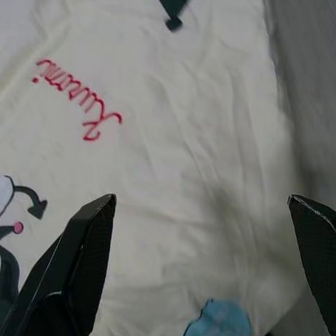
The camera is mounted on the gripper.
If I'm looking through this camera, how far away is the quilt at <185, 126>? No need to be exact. Close to 9 inches.
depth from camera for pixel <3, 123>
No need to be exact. Roughly 12 inches.
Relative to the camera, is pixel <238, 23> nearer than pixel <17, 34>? Yes.
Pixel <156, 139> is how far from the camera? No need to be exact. It's 9 inches away.
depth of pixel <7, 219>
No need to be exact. It's about 10 inches away.
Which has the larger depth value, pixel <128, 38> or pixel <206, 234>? Pixel <128, 38> sits farther back.
